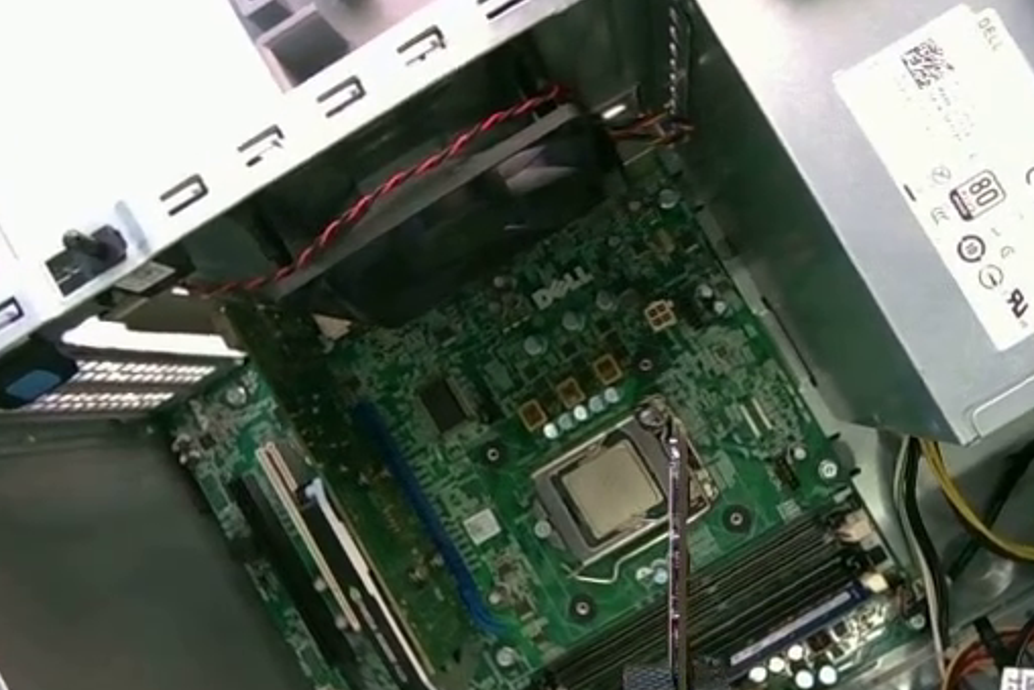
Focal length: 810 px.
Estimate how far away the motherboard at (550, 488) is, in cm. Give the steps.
Physical size ≈ 24.3 cm
Edge pixels: (285, 636), (783, 360)
Apparent size = √((783 - 285)² + (636 - 360)²) = 569 px
Distance from the camera = focal length · physical size / apparent size = 810 · 24.3 / 569 = 34.6 cm
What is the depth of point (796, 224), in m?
0.230
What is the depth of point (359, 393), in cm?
34.5
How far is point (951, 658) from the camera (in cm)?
31.4
